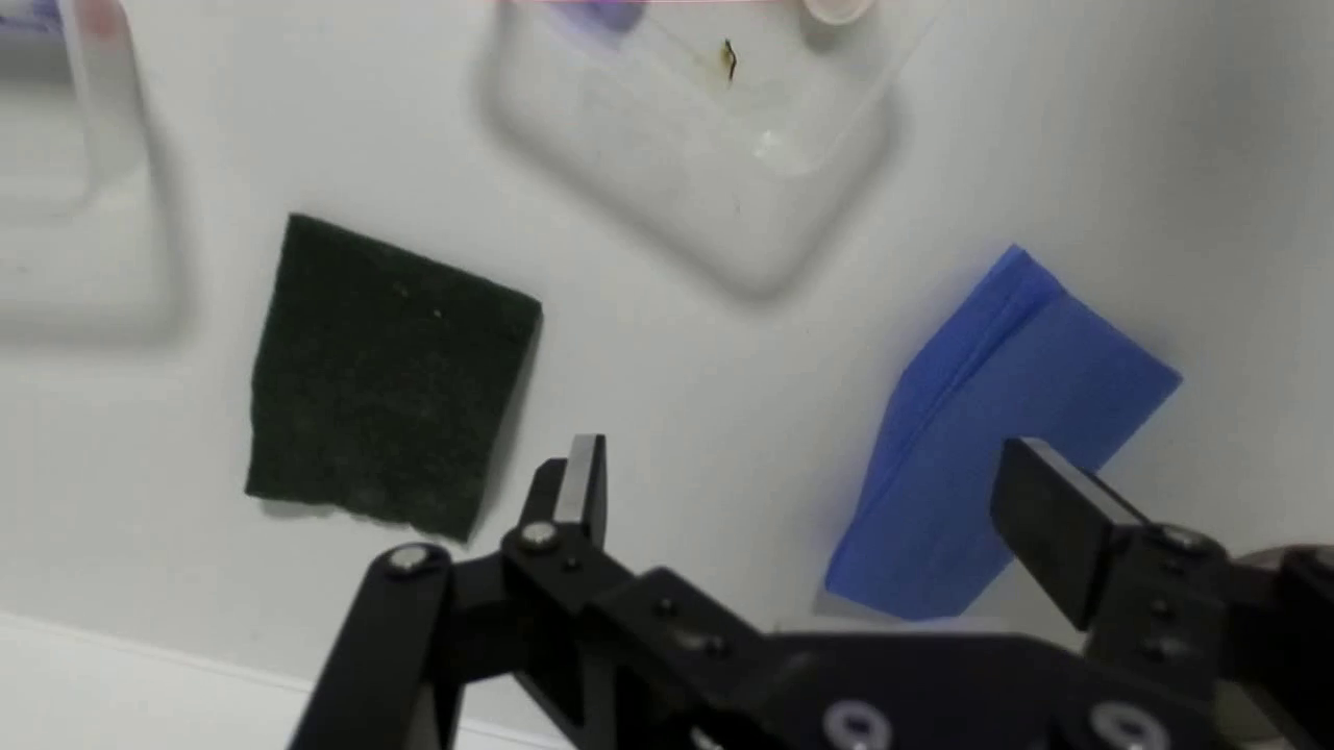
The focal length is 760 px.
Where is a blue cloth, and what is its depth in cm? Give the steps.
Location: (1026, 371)
Opposite edges: (851, 598), (1096, 314)
Size in pixels = sqrt((1096 - 851)**2 + (598 - 314)**2) = 375 px
Physical size ~ 18.6 cm
Depth = focal length * physical size / size in pixels = 760 * 18.6 / 375 = 37.7 cm
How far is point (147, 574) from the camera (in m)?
0.408
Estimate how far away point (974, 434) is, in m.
0.371
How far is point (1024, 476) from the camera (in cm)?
15.3
